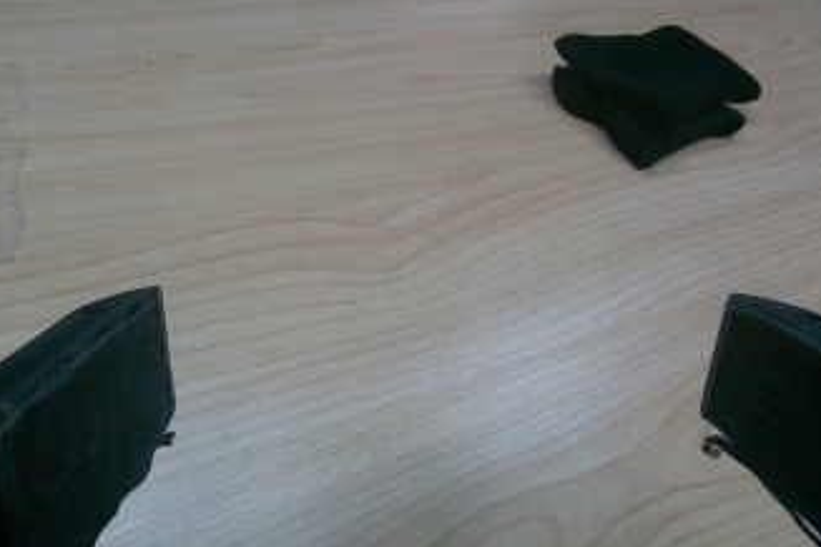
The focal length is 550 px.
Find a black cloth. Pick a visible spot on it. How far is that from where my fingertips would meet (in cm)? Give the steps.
Where the fingertips would meet: pixel (433, 327), depth ≈ 11.4 cm
Black cloth: pixel (651, 84), depth ≈ 26.2 cm
Ahead = object depth - fingertip depth = 26.2 - 11.4 = 14.8 cm
Right of the fingertips ≈ 11.8 cm
Down from the fingertips ≈ -10.8 cm
Distance = sqrt(ahead^2 + right^2 + down^2) = sqrt(14.8^2 + 11.8^2 + (-10.8)^2) = 21.8 cm
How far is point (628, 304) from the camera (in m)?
0.188
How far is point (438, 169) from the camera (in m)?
0.235
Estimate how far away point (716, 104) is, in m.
0.274
